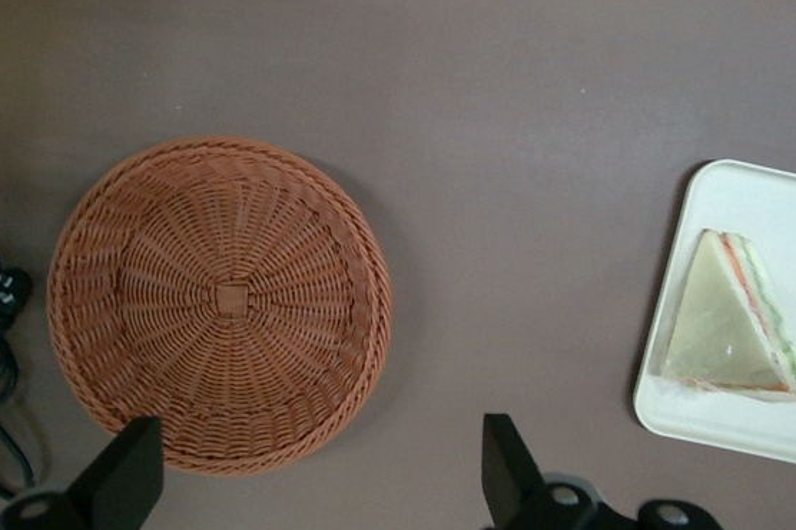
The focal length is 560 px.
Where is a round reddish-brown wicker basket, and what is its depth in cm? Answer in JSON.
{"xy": [218, 298], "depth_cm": 50.8}
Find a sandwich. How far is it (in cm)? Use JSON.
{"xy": [735, 320], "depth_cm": 51.2}
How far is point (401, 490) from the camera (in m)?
0.534
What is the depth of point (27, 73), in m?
0.511
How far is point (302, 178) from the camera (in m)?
0.468
